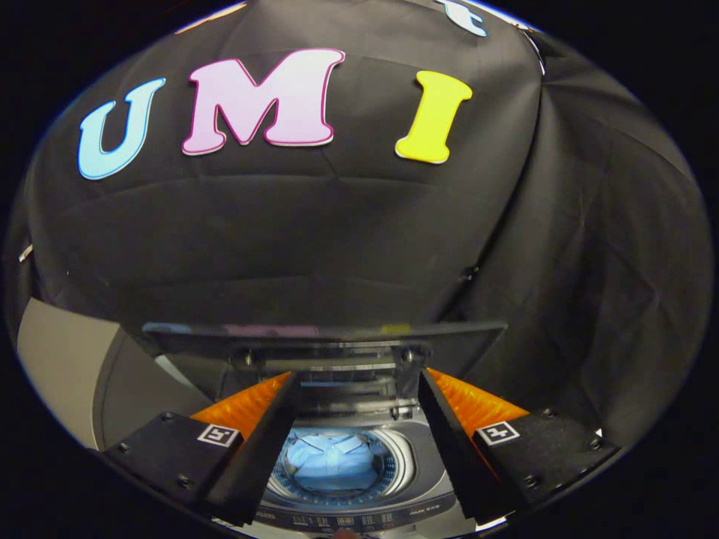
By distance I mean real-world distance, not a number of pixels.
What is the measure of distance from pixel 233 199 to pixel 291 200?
0.15 meters

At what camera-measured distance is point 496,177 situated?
62.0 cm

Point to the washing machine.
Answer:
[428, 490]

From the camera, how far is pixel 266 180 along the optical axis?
0.53 meters

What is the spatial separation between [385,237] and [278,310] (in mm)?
473

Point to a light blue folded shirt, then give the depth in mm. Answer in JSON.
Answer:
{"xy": [333, 460], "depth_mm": 725}

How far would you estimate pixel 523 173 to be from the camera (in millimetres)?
591

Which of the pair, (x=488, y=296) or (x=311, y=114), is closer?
(x=311, y=114)

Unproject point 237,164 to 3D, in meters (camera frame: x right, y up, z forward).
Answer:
(-0.289, 0.289, 0.481)

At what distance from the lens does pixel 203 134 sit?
1.305 ft

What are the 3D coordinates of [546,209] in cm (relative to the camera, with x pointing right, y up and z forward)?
(55.0, 21.0, 55.2)

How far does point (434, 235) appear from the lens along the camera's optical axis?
74.0 centimetres

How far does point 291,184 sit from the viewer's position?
1.811 feet

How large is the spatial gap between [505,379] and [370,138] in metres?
1.01

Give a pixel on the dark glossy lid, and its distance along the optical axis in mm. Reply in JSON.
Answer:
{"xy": [327, 336], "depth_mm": 185}

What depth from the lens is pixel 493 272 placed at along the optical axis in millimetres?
780

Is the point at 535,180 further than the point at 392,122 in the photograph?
Yes

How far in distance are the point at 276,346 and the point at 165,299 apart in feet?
2.62

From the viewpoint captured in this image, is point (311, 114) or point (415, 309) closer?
point (311, 114)

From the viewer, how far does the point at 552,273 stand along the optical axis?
1.855ft
